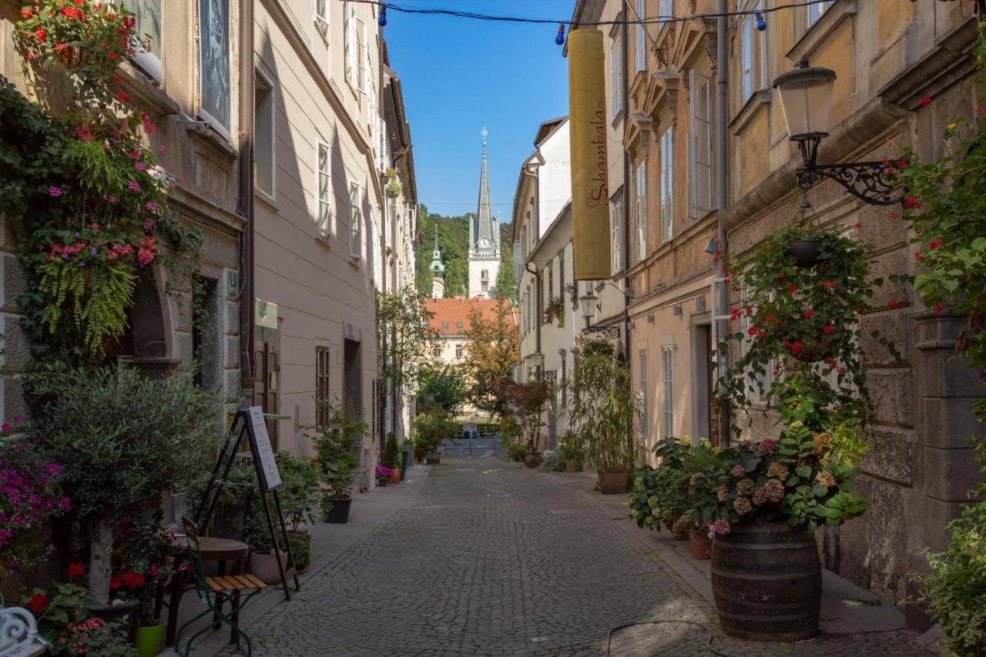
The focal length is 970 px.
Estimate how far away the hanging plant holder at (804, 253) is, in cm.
652.3
